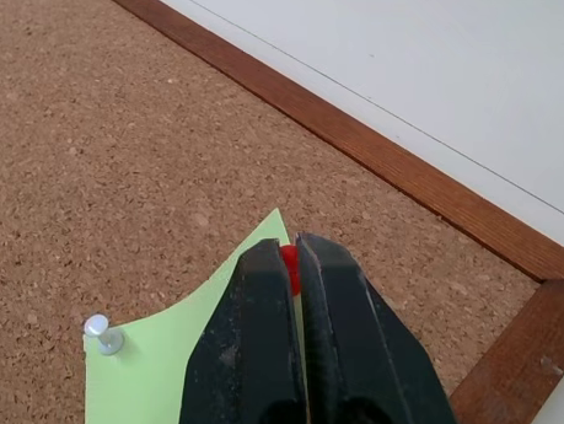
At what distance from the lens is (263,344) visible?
0.218 feet

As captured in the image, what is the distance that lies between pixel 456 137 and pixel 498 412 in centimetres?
12.6

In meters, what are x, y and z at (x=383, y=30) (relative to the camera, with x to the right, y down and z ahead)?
(0.057, -0.103, 0.278)

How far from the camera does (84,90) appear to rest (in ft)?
0.706

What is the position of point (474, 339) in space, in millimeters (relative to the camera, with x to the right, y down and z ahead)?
(57, 38, 149)

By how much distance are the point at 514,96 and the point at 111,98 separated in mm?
192

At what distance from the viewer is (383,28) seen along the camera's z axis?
278 millimetres

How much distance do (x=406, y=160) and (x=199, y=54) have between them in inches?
4.42

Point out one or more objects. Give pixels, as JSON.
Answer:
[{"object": "red pushpin", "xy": [291, 266]}]

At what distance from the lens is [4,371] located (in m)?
0.135

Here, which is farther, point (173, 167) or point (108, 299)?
point (173, 167)

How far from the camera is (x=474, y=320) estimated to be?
0.504 ft

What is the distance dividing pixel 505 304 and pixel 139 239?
0.397 feet

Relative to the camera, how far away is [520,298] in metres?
0.159

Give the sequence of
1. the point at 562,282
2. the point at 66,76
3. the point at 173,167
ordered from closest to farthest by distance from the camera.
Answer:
the point at 562,282, the point at 173,167, the point at 66,76

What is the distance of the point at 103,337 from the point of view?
5.28 inches

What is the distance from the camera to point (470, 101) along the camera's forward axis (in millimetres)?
240

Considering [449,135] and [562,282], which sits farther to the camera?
[449,135]
